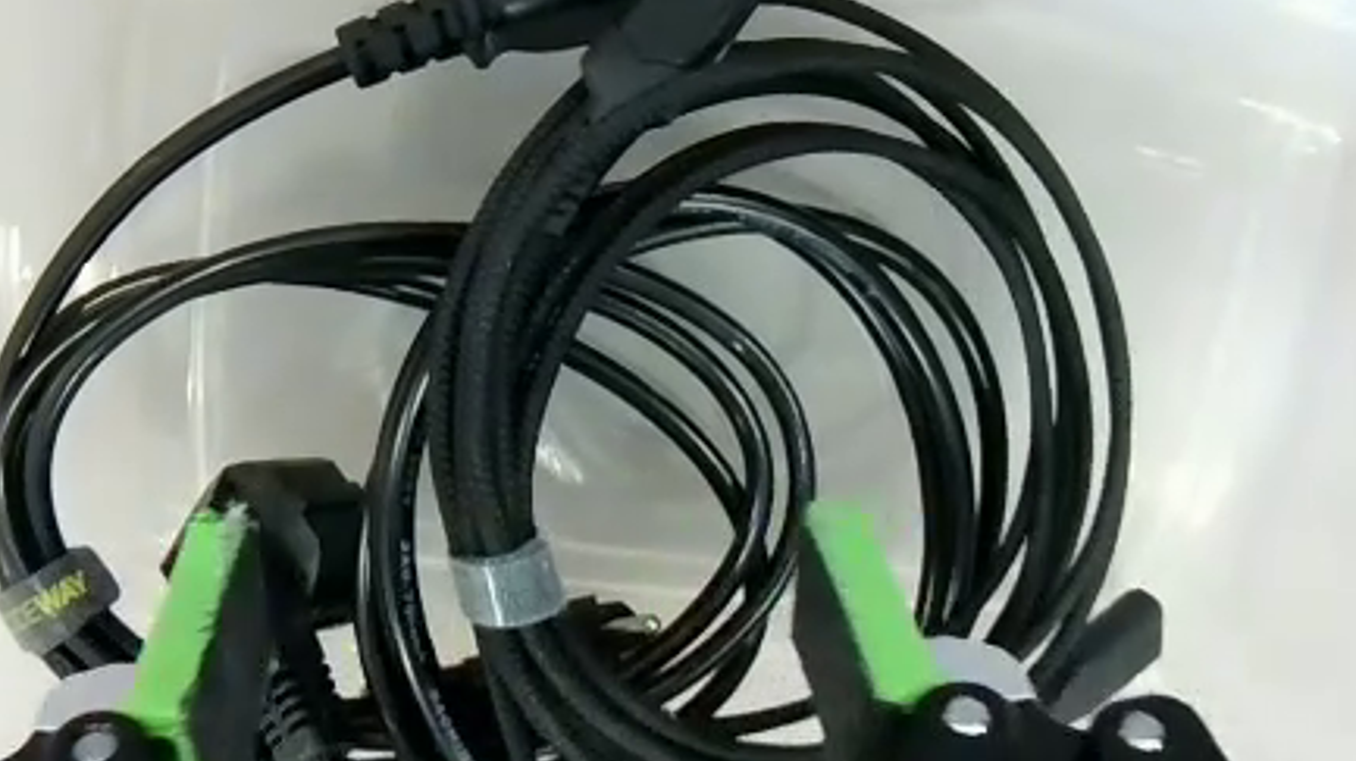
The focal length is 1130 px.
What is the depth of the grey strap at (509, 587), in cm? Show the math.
Physical size ≈ 1.6 cm
Edge pixels: (459, 601), (558, 574)
Size in pixels = √((558 − 459)² + (601 − 574)²) = 103 px
Depth = focal length × physical size ÷ size in pixels = 1130 × 1.6 ÷ 103 = 17.6 cm
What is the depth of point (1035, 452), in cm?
20.8
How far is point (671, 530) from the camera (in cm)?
25.3
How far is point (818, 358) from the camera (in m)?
0.24
